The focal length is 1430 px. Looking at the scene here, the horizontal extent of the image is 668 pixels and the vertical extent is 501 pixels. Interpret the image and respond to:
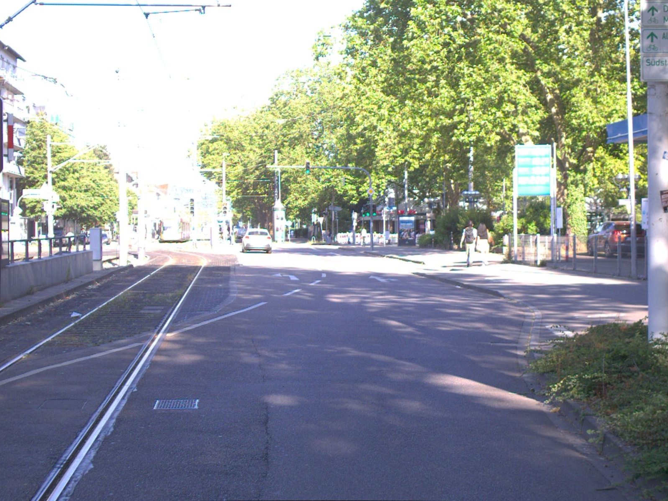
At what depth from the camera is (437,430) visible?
11.0 metres

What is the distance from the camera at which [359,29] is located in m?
69.4

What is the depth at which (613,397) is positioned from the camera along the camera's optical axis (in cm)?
1167

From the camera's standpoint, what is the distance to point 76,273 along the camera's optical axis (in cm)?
3467

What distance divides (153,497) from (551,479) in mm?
2511

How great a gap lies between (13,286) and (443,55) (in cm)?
4190

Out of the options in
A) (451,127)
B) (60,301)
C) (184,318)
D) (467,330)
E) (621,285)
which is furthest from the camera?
(451,127)

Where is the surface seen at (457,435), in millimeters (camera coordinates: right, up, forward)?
(936, -1392, 10852)

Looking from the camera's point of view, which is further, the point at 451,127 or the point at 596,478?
the point at 451,127

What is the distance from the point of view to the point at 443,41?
63623mm

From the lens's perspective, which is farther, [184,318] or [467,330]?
[184,318]

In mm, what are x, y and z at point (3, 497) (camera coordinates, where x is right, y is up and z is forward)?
(-1915, -1427, 8277)

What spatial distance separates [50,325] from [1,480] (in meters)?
14.1

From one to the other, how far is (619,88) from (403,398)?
180ft

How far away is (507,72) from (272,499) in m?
57.4

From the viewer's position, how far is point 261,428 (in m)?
11.1

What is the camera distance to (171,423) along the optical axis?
11.3 meters

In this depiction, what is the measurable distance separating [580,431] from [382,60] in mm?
59722

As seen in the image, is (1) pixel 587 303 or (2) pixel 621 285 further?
(2) pixel 621 285

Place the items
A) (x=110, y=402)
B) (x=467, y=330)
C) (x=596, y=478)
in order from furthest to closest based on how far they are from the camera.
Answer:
1. (x=467, y=330)
2. (x=110, y=402)
3. (x=596, y=478)

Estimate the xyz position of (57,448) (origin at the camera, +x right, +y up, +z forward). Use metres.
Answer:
(-1.95, -1.38, 10.05)

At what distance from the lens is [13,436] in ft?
34.9

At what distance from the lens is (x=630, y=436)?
9.58 meters
